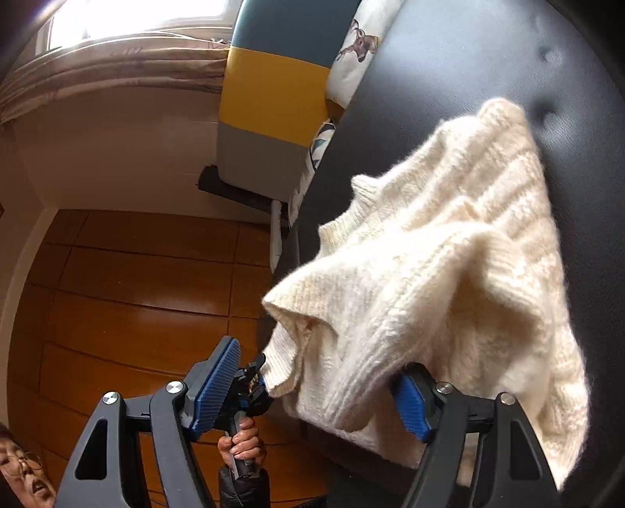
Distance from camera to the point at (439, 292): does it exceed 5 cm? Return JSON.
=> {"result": true}
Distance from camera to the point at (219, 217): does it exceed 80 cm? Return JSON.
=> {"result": true}
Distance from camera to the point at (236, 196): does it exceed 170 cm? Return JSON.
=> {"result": false}
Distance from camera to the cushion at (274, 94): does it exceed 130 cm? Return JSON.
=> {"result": false}
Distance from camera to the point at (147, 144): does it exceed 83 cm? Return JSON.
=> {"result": true}
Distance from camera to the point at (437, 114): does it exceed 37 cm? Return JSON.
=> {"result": false}
